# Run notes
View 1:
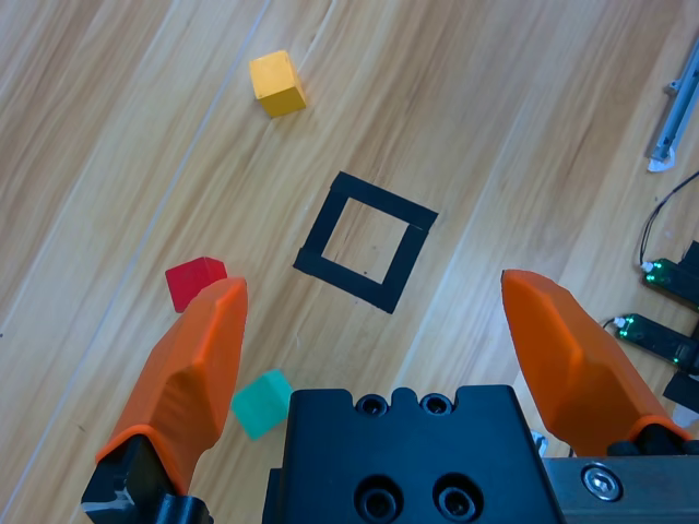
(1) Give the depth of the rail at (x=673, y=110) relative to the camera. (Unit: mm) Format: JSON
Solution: {"result_mm": 365}
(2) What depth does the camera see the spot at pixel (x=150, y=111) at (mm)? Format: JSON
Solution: {"result_mm": 452}
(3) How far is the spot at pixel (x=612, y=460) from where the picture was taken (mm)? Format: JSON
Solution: {"result_mm": 70}
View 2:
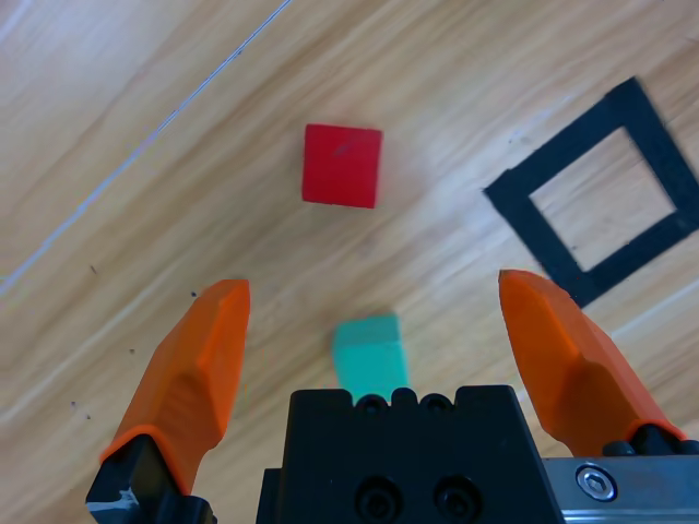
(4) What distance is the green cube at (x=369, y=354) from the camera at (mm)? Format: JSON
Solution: {"result_mm": 251}
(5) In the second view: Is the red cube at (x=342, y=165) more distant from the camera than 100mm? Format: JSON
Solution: {"result": true}
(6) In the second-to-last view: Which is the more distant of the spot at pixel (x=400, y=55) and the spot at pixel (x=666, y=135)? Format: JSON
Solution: {"result": "spot at pixel (x=400, y=55)"}
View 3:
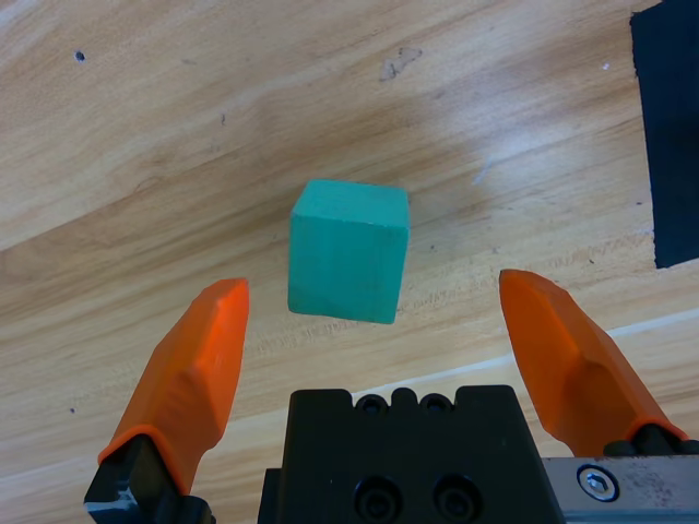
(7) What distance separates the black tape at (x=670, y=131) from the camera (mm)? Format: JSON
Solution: {"result_mm": 158}
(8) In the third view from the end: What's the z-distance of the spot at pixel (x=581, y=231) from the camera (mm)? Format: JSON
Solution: {"result_mm": 374}
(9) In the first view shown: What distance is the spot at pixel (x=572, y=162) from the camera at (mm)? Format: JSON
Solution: {"result_mm": 384}
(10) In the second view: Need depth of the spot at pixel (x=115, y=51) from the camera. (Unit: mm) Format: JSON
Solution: {"result_mm": 251}
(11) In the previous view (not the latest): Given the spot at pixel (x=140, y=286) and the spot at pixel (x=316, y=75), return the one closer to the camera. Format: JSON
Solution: {"result": "spot at pixel (x=316, y=75)"}
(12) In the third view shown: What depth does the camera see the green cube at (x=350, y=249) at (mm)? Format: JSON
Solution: {"result_mm": 148}
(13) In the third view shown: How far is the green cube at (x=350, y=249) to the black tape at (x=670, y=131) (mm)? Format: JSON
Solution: {"result_mm": 128}
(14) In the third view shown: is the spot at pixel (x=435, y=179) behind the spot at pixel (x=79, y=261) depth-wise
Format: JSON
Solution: {"result": false}
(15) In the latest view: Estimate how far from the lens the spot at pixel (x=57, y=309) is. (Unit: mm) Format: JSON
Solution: {"result_mm": 224}
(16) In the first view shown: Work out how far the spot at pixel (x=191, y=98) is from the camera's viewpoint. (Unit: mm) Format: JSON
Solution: {"result_mm": 447}
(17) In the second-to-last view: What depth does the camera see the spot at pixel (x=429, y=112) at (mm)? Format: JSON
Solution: {"result_mm": 250}
